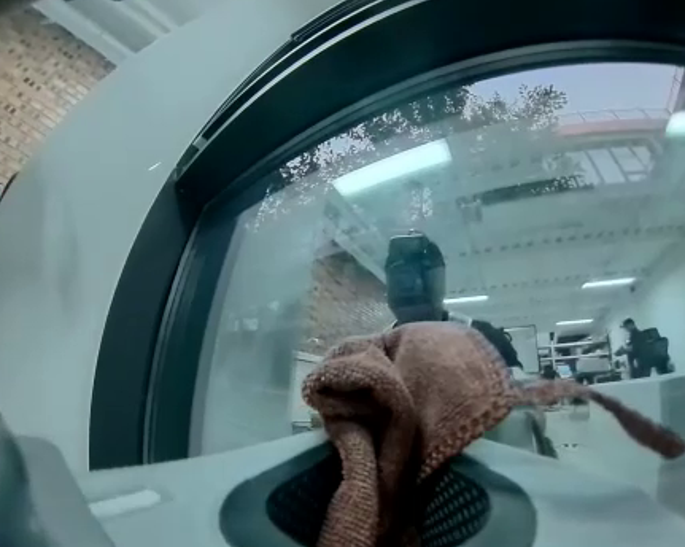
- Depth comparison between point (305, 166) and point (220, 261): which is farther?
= point (220, 261)
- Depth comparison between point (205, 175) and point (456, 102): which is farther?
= point (205, 175)
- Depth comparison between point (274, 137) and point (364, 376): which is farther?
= point (274, 137)
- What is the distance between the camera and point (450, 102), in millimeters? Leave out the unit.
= 250
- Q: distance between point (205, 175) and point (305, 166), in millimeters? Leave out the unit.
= 209
